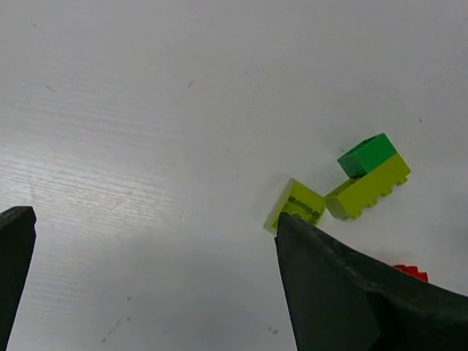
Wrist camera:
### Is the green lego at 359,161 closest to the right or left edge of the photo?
Right.

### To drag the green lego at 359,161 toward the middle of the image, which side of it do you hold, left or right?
Left.

